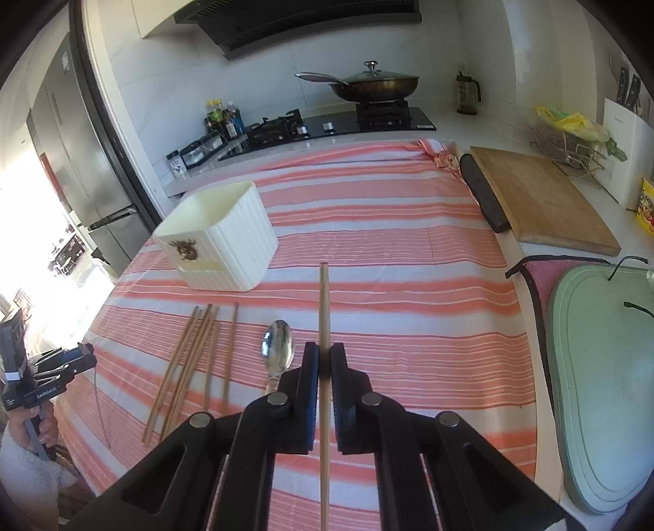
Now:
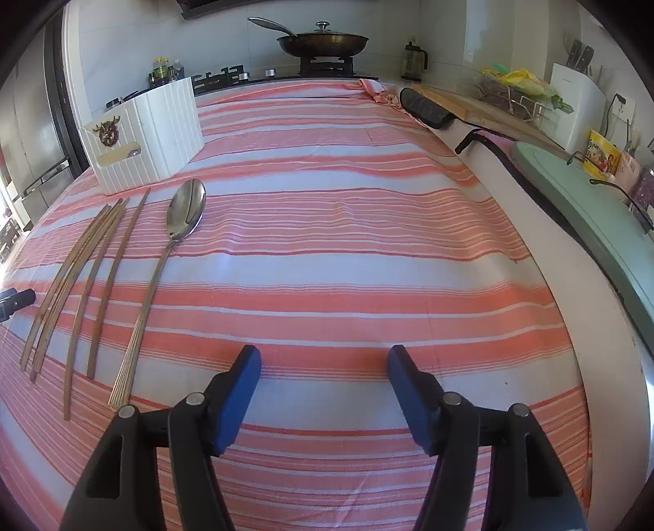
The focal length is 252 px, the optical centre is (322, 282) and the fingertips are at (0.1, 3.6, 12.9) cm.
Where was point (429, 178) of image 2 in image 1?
[476, 317]
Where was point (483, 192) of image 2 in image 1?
[520, 324]
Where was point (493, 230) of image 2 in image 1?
[513, 377]
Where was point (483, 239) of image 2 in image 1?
[499, 391]
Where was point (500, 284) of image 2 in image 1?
[496, 433]
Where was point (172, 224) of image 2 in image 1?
[270, 368]
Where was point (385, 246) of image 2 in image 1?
[425, 400]
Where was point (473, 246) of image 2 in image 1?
[490, 396]
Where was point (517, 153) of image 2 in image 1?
[551, 309]
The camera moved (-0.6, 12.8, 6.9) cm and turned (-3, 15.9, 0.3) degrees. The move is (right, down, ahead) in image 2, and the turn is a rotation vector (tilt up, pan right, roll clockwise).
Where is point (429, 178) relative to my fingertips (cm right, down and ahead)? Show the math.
Same point in image 1: (476, 317)
Lens distortion: too large to triangulate
Estimated depth ≈ 22.0 cm
Right of the camera ≈ 10.7 cm
Down from the camera ≈ -10.4 cm
Offset = (right, down, depth) − fingertips = (10.7, -10.4, 22.0) − (0.1, 3.6, 12.9) = (10.6, -14.0, 9.1) cm
Between the fingers? no
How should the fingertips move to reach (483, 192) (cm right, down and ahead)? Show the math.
Same point in image 1: (520, 324)
Lens distortion: too large to triangulate
Estimated depth ≈ 21.0 cm
Right of the camera ≈ 16.8 cm
Down from the camera ≈ -9.4 cm
Offset = (right, down, depth) − fingertips = (16.8, -9.4, 21.0) − (0.1, 3.6, 12.9) = (16.7, -13.0, 8.1) cm
Between the fingers? no
